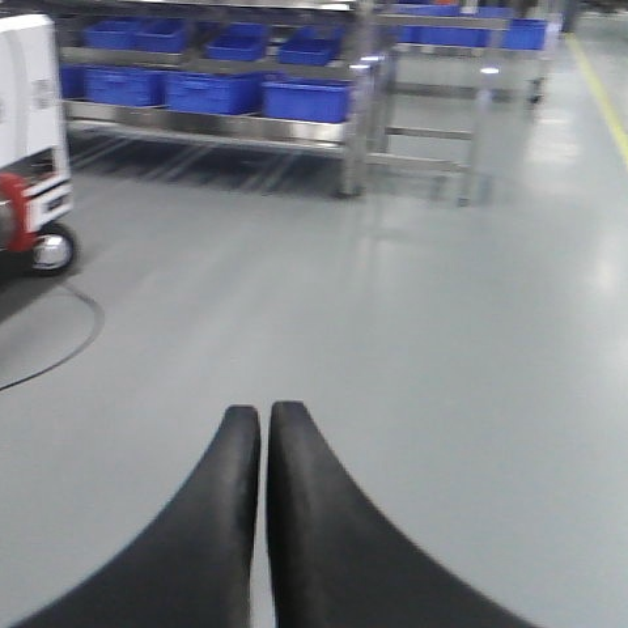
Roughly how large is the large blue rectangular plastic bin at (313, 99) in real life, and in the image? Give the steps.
Real size ≈ 36.5 cm
Edges: (265, 97), (349, 102)
Size in pixels = √((349 - 265)² + (102 - 97)²) = 84 px
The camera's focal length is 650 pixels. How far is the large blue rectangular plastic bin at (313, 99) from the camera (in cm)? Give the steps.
Depth = focal length × real size / size in pixels = 650 × 36.5 / 84 = 282.4 cm
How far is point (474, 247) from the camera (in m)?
2.54
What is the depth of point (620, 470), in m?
1.45
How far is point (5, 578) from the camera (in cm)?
119.0
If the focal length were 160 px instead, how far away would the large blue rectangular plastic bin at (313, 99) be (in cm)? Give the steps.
Depth = focal length × real size / size in pixels = 160 × 36.5 / 84 = 69.5 cm
